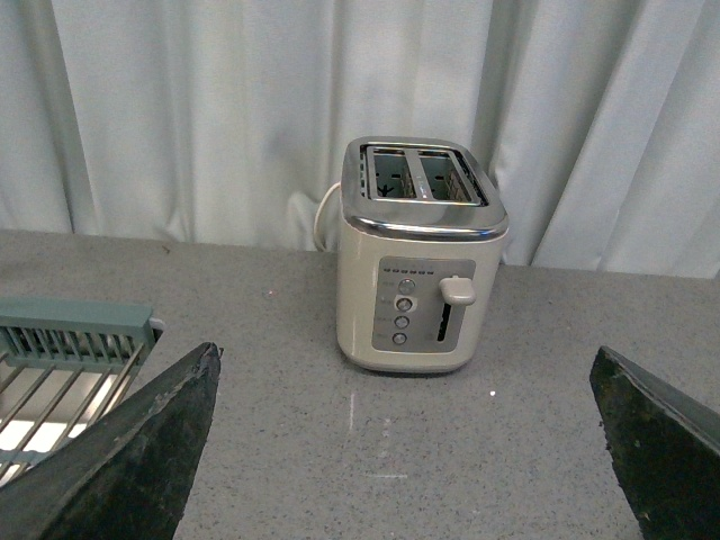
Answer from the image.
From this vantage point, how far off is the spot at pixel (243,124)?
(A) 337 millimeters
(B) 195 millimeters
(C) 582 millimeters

(C) 582 millimeters

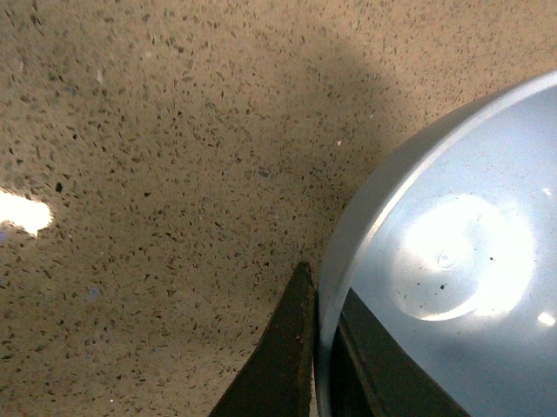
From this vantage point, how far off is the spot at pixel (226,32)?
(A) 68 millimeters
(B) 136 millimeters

(B) 136 millimeters

